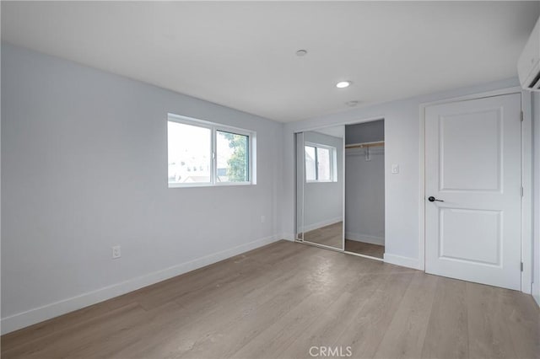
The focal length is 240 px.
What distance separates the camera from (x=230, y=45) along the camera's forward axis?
1954 mm

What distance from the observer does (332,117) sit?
13.2 feet

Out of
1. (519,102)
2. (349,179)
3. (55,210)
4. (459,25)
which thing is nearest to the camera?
(459,25)

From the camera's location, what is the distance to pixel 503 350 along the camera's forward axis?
1.68 meters

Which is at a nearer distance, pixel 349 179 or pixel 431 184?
pixel 431 184

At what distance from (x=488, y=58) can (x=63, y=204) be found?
4.07m

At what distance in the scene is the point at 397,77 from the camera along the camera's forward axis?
2586 millimetres

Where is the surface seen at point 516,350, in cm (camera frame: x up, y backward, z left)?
(-119, -167, -172)

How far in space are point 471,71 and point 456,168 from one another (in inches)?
42.3

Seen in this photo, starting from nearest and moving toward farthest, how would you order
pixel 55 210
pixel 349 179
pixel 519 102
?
pixel 55 210 → pixel 519 102 → pixel 349 179

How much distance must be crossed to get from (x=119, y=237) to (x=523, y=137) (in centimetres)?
434

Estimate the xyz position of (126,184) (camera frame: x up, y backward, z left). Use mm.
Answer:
(-50, -2576, 1532)

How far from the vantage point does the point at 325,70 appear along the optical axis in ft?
7.91

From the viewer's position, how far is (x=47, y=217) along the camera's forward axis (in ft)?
6.86

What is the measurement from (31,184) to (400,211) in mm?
4023

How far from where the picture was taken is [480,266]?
273cm

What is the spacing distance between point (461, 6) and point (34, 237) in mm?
3606

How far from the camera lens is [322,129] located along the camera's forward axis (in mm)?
4234

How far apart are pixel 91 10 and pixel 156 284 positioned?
103 inches

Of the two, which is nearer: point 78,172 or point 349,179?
point 78,172

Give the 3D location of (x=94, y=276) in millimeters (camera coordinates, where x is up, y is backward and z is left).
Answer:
(-951, -2346, 1716)

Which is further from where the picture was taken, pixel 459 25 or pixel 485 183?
pixel 485 183

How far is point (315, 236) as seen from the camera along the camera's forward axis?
443cm
